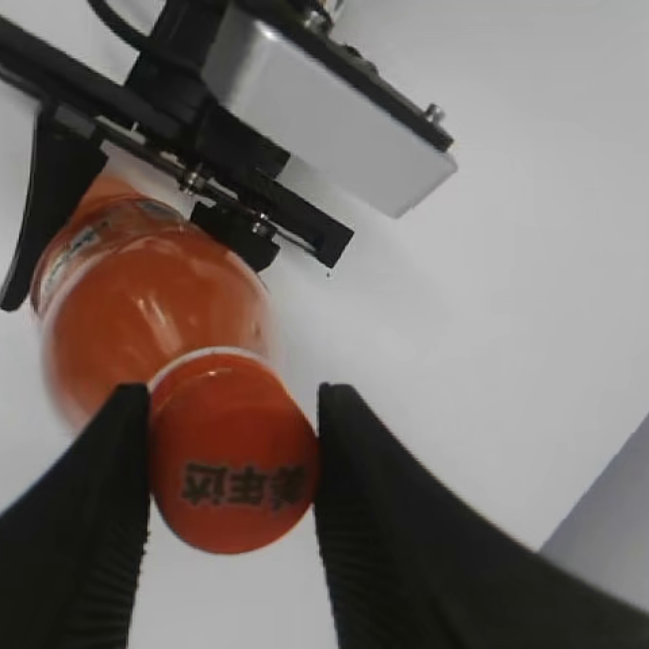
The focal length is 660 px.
Q: Suppose you stand behind the camera facing the same way. Which shoulder, left or right, is the bottle at pixel (141, 300) farther from?
1) left 2) right
A: 2
Q: The bottle at pixel (141, 300) should sit in the middle of the final image. Trimming is not allowed, only adding canvas: which side, right or left?
1) left 2) right
A: 1
